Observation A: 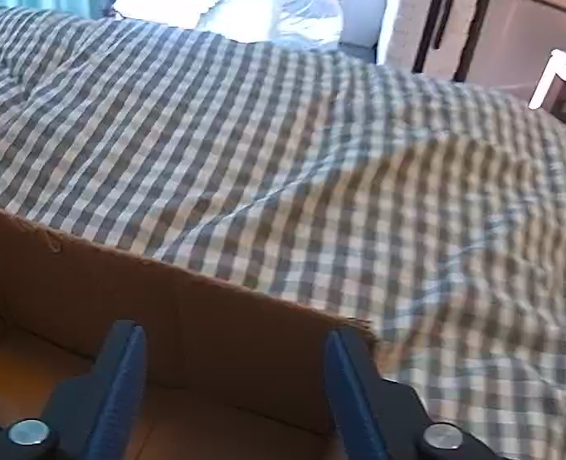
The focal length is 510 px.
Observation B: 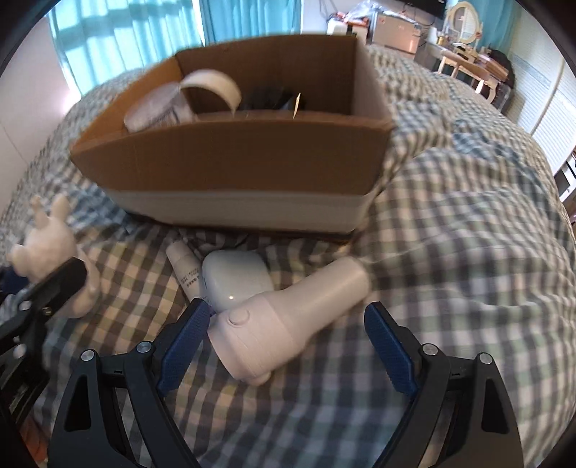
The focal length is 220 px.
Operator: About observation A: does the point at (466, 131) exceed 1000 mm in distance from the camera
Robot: no
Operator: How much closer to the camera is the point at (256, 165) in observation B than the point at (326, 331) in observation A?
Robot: 94 mm
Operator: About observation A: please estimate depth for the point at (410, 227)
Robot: 370 mm
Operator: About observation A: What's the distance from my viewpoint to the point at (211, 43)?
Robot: 516 mm
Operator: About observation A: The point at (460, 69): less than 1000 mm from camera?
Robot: no
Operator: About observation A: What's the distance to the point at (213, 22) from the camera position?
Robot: 1689 mm
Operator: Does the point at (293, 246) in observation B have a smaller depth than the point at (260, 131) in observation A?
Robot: yes
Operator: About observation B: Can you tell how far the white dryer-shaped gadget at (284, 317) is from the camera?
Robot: 109 mm
